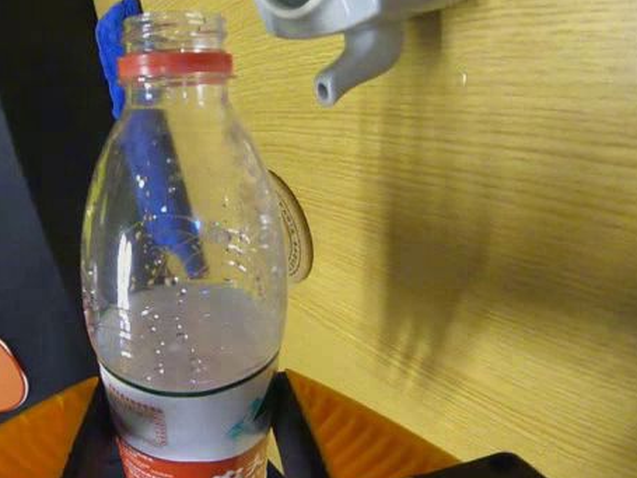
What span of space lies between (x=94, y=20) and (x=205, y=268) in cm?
53.5

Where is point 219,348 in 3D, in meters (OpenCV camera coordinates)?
(-0.023, 0.031, 0.105)

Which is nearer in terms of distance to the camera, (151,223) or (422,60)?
(151,223)

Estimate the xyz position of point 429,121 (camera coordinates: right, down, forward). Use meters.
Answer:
(0.051, -0.056, 0.188)

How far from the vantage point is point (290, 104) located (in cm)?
26.1

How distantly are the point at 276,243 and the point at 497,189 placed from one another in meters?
0.106

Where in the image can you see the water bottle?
(184, 272)

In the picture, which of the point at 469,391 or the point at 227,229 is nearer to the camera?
the point at 227,229

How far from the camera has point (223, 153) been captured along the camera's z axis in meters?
0.101

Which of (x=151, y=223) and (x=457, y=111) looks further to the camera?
(x=457, y=111)

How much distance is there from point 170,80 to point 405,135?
13.2cm

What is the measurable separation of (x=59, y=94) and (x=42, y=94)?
22mm

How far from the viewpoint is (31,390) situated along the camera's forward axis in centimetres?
57.0

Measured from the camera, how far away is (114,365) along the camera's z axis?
0.335ft

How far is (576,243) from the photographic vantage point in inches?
5.91

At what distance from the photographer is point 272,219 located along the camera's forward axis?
11.3 centimetres

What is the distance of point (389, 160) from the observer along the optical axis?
215 millimetres

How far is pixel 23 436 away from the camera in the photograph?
0.284 ft
